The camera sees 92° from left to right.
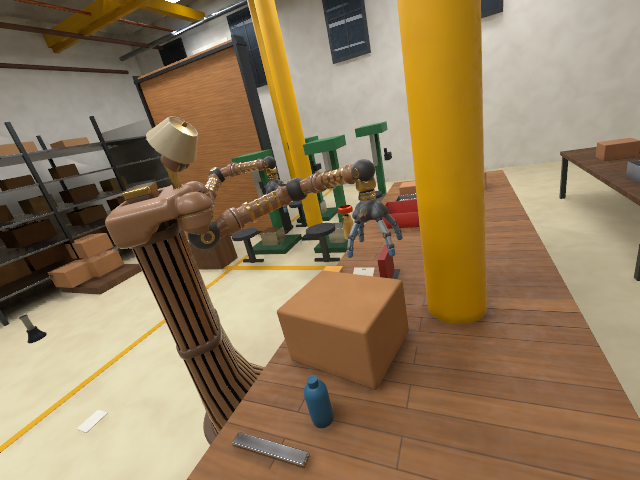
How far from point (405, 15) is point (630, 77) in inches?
280.96

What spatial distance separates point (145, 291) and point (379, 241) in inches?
148.62

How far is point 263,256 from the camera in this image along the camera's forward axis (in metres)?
4.82

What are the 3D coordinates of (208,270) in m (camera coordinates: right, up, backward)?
(-1.729, -0.473, -4.759)

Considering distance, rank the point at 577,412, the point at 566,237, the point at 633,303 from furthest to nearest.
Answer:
1. the point at 566,237
2. the point at 633,303
3. the point at 577,412

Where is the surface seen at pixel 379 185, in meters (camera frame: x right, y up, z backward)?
(1.087, 0.996, -5.608)

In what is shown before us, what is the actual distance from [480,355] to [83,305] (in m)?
5.31

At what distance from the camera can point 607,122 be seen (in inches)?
227.35

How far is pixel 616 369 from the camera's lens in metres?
1.86

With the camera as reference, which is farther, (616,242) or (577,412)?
(616,242)

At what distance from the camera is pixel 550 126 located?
6118 millimetres

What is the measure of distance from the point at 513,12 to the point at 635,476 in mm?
7382

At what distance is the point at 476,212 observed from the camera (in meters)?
1.18

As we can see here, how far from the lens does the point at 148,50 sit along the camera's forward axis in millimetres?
8871

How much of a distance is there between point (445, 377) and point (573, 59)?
720.2 centimetres

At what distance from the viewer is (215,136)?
5.40 m

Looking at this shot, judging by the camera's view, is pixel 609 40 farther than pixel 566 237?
Yes

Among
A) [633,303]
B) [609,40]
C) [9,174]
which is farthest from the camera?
[9,174]

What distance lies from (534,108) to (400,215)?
563.3 centimetres

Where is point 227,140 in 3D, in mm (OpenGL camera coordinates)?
(-1609, 1731, -5340)

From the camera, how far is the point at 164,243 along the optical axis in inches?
51.05

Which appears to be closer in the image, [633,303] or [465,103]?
[465,103]

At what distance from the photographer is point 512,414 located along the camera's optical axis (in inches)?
37.21
